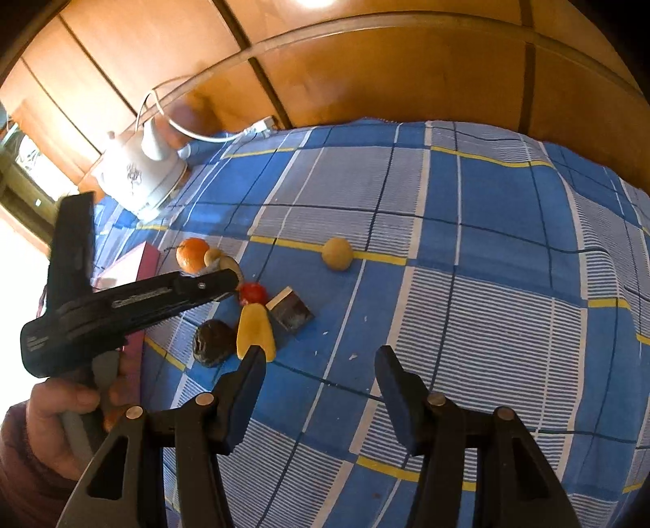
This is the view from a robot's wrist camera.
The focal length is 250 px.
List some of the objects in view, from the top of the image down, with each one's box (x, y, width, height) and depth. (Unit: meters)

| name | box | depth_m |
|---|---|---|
| white teapot | [95, 119, 92, 103] | 0.311 |
| round tan ball | [321, 237, 32, 34] | 0.204 |
| round tan ball | [204, 247, 19, 19] | 0.248 |
| red tomato | [239, 282, 29, 24] | 0.211 |
| yellow pear-shaped object | [236, 303, 40, 59] | 0.184 |

